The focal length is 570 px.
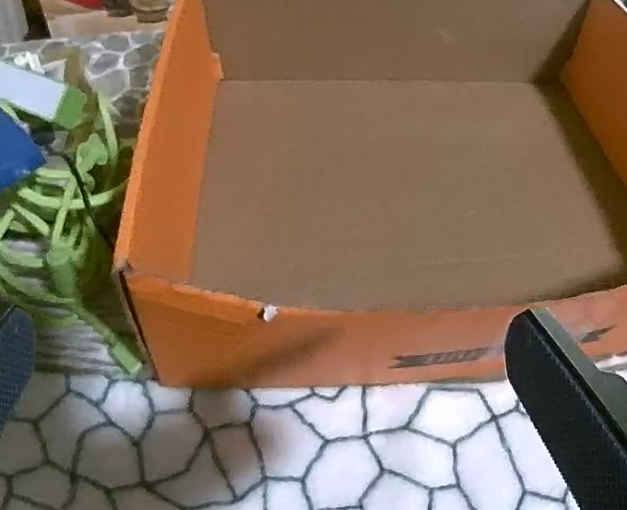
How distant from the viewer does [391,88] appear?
1.315 ft

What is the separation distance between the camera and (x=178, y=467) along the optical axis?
23.3 cm

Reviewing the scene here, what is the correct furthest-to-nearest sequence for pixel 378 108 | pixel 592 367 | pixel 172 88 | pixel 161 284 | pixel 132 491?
pixel 378 108 → pixel 172 88 → pixel 132 491 → pixel 161 284 → pixel 592 367

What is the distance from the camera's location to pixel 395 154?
0.360 meters

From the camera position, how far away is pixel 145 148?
219mm

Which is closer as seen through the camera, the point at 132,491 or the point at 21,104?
the point at 132,491

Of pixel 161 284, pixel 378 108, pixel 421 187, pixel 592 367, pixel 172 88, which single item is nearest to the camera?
pixel 592 367

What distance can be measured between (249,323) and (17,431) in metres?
0.140

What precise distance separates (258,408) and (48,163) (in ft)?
0.501

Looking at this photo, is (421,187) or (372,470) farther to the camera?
(421,187)

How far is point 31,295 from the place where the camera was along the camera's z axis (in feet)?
0.865

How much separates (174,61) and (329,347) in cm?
16.7

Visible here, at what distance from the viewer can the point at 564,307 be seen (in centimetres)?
19.4

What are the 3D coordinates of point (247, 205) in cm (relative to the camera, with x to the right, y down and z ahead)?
(-3.8, -2.9, 32.9)

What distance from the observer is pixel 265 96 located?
0.390 m

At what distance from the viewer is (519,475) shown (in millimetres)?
234

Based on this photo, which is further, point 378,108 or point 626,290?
point 378,108

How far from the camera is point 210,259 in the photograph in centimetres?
30.2

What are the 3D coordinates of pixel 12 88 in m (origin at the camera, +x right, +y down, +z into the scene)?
(-0.189, -0.098, 0.309)

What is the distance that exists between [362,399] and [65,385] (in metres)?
0.142

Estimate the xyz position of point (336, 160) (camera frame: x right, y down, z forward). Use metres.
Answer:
(0.014, -0.059, 0.353)

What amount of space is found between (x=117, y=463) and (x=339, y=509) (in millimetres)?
98

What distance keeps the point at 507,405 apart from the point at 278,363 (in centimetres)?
11.4
